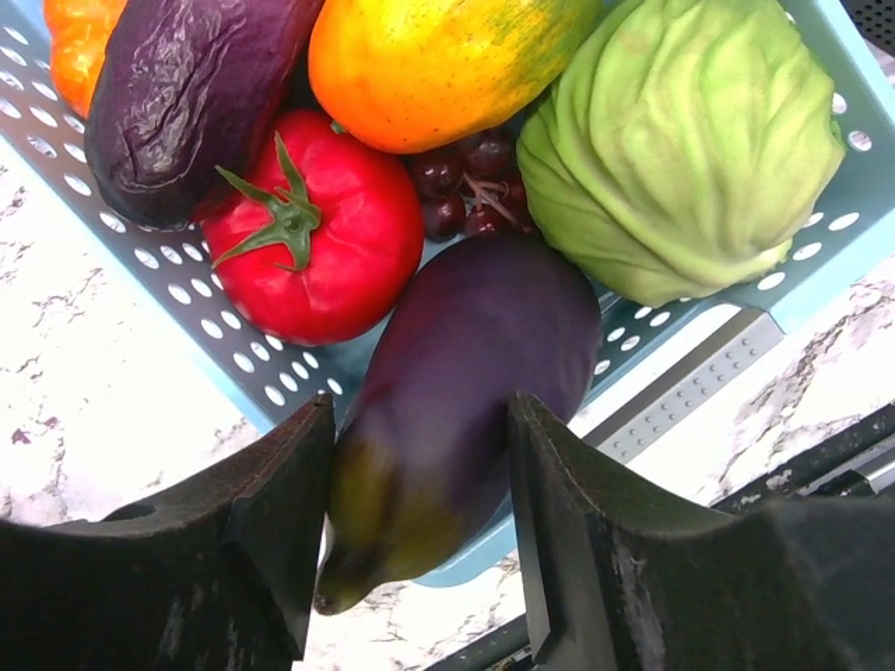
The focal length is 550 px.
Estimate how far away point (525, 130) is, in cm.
18.5
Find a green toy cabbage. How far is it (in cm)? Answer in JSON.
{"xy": [681, 147], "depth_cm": 14.4}
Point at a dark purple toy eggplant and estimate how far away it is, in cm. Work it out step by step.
Pixel: (495, 320)
Edges: (359, 391), (507, 465)
Apparent size = √((507 − 359)² + (465 − 391)²) = 165 px
Physical size ≈ 4.4 cm
Depth = focal length × physical size / apparent size = 550 × 4.4 / 165 = 14.7 cm
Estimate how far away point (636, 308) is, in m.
0.234
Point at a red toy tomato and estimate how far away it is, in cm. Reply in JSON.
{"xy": [315, 248], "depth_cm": 17.7}
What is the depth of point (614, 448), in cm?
17.5
